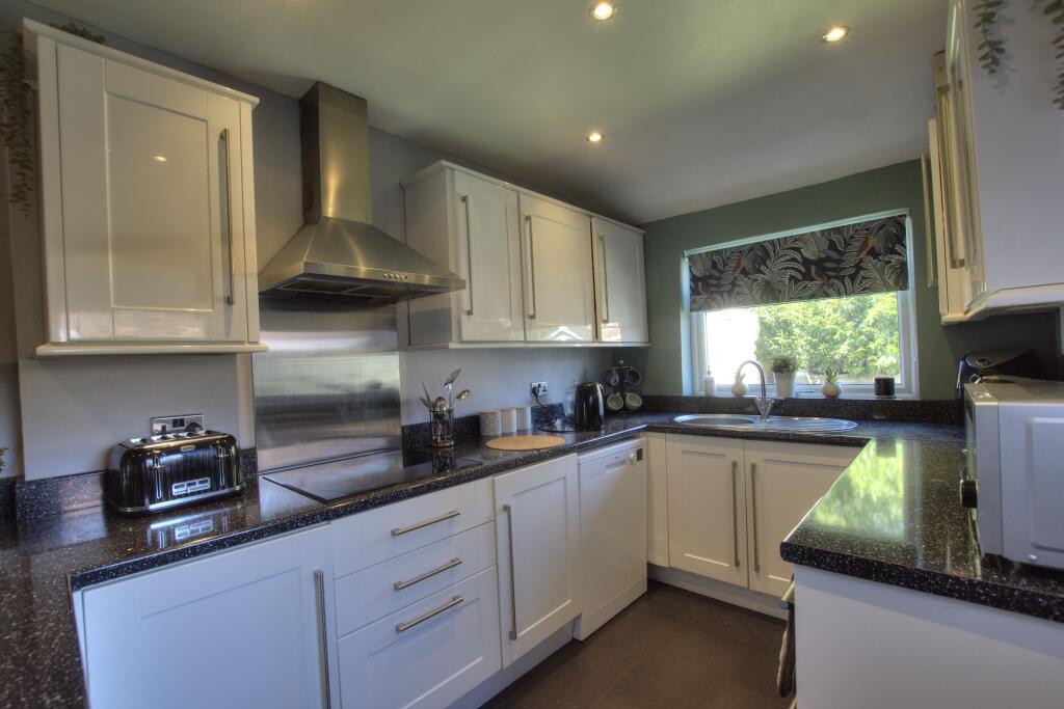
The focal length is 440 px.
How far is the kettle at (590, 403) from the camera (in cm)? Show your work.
Endpoints: (588, 381), (588, 431)
Real size ≈ 27.3 cm
Size in pixels = 431 - 381 = 50 px
Distance = focal length * real size / size in pixels = 440 * 27.3 / 50 = 240.2 cm
